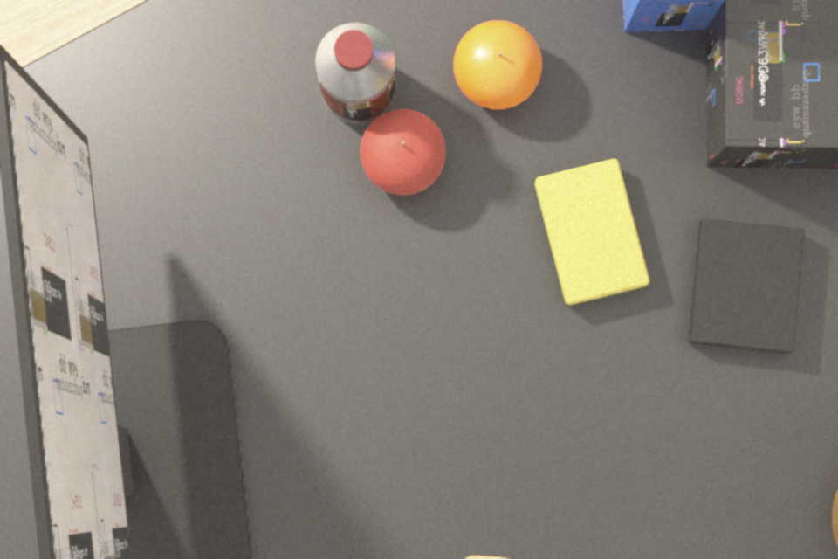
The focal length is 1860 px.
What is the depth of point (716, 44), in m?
1.533
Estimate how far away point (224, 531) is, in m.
1.529
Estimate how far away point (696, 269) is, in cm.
155.5
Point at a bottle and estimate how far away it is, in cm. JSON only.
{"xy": [356, 72], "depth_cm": 145.6}
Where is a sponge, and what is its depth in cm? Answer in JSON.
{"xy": [591, 232], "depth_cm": 154.3}
